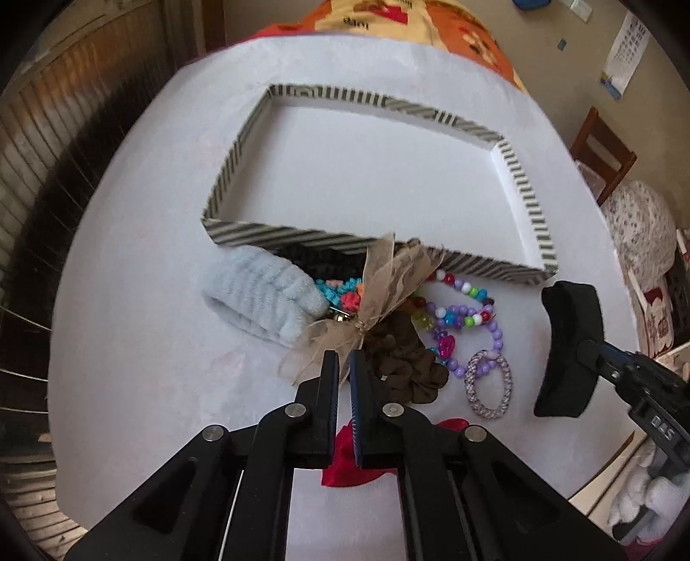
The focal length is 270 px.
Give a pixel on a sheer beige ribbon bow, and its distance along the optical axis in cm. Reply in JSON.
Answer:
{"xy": [380, 302], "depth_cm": 14.5}

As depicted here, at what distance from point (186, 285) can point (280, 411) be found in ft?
0.525

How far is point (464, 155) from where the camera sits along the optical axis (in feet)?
0.982

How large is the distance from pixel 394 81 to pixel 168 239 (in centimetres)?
39.2

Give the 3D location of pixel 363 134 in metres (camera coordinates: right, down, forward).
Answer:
(0.022, -0.184, 0.278)

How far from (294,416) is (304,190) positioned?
20.8 centimetres

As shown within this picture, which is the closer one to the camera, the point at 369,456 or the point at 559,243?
the point at 369,456

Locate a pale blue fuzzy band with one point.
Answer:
(263, 300)

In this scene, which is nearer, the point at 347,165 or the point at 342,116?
the point at 347,165

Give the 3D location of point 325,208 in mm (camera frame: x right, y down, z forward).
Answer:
(-18, -73, 230)

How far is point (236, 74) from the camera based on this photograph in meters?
0.293

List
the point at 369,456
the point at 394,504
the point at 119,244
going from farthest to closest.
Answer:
the point at 119,244 > the point at 394,504 > the point at 369,456

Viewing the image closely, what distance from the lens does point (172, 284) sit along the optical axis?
18.5 centimetres

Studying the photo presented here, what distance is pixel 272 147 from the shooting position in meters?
0.249

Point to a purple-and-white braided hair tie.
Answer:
(490, 384)

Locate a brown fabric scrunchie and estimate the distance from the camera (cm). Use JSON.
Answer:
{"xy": [406, 367], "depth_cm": 15.8}

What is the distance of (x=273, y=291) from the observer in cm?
16.1

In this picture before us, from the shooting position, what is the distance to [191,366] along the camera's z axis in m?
0.166

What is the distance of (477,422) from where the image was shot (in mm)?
182

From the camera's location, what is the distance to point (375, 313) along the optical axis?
0.147 metres

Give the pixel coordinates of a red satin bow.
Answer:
(349, 458)

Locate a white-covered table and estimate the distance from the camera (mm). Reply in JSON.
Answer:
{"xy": [129, 302], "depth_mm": 172}

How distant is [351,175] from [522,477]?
26.6 centimetres
